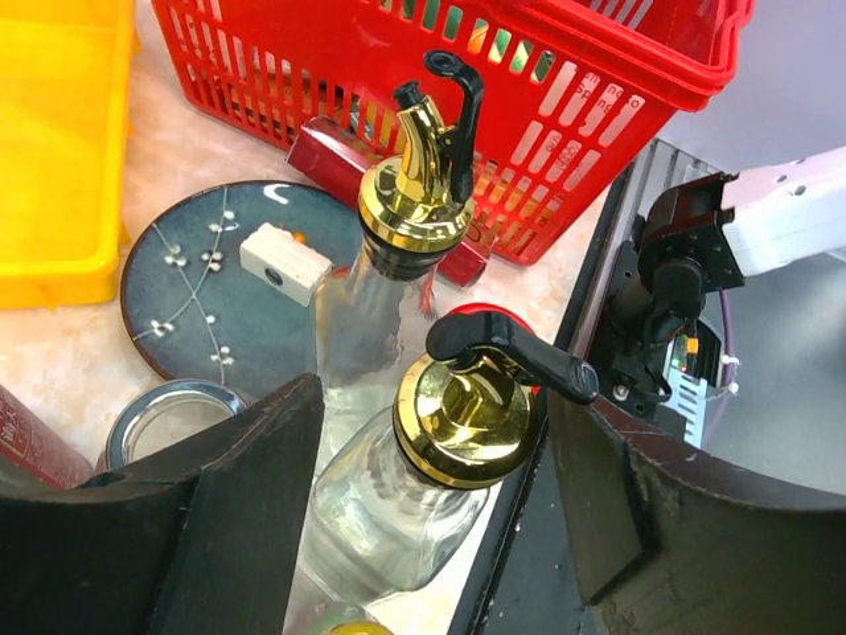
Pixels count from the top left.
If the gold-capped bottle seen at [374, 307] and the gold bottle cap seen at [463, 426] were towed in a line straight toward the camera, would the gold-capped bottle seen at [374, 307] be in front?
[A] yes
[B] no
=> [B]
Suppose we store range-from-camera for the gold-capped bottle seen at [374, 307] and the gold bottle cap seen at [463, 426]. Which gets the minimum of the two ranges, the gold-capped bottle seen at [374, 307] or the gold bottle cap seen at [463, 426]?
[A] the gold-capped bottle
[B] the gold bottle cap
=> [B]
